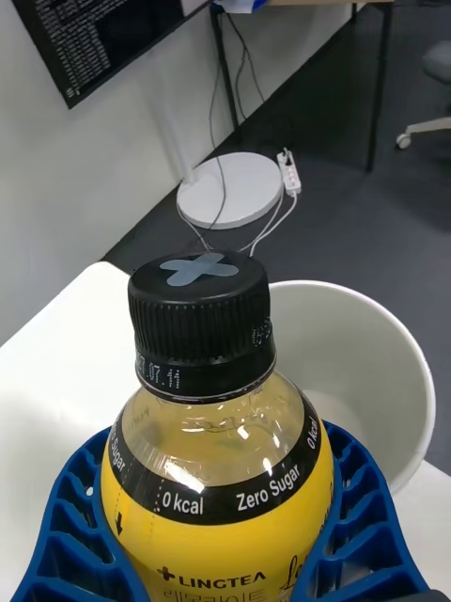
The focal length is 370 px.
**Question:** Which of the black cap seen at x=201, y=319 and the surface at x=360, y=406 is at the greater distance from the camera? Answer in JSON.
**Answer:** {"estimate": "surface at x=360, y=406"}

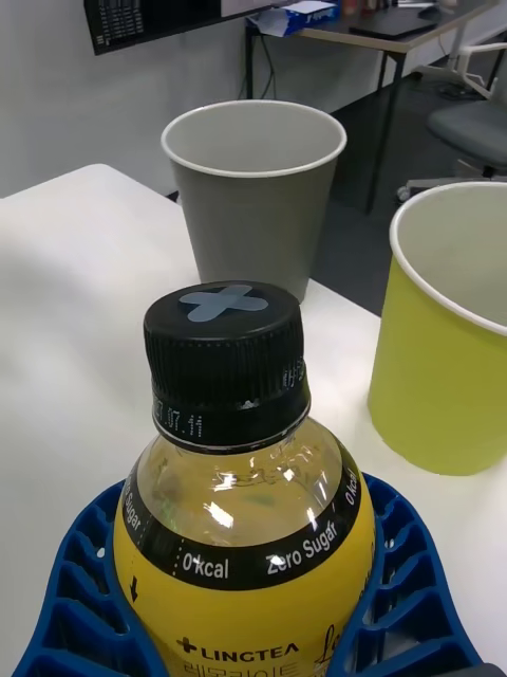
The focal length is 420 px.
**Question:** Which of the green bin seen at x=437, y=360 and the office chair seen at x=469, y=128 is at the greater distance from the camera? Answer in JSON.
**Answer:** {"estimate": "office chair"}

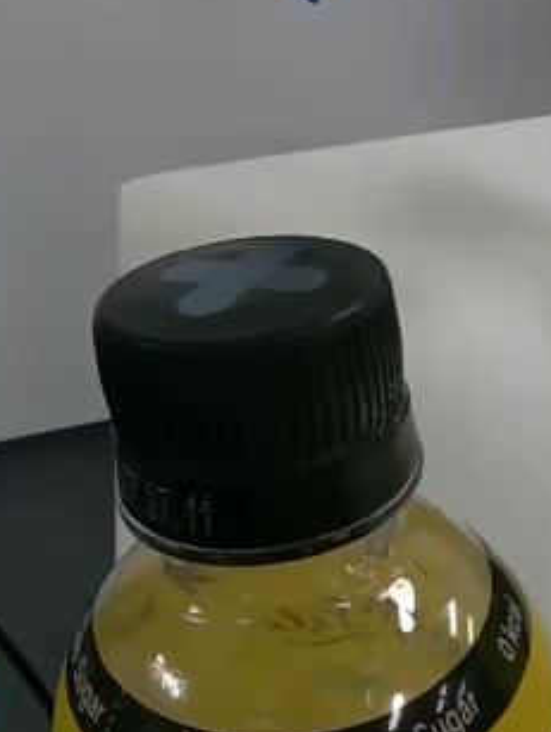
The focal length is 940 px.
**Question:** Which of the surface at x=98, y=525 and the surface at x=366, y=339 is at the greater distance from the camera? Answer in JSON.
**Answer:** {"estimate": "surface at x=98, y=525"}

